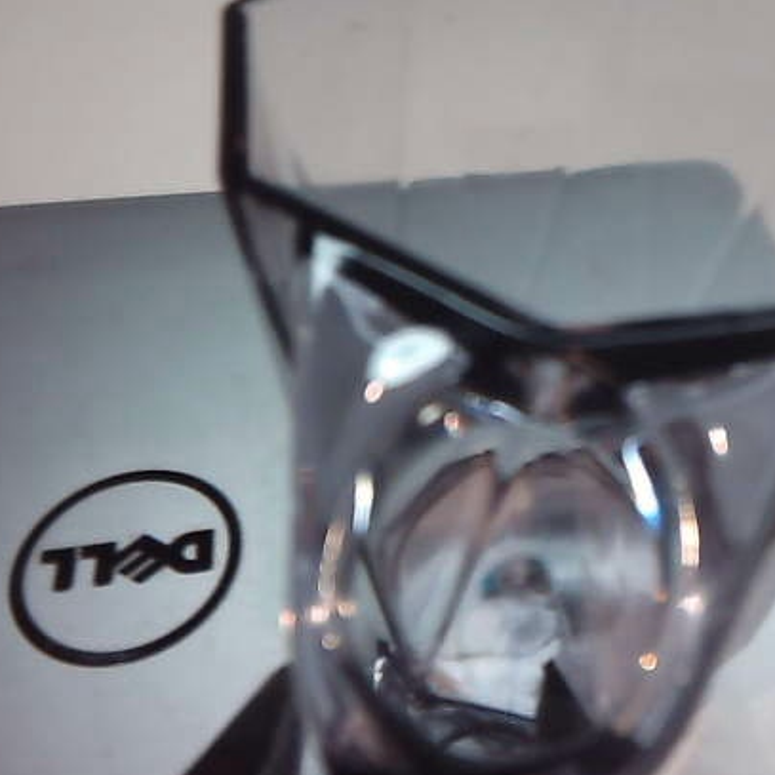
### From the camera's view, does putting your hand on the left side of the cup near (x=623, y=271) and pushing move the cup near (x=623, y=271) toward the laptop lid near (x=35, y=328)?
no

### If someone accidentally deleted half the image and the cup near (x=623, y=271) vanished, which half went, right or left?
right

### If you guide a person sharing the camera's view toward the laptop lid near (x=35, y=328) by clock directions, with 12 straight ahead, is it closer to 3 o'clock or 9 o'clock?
9 o'clock

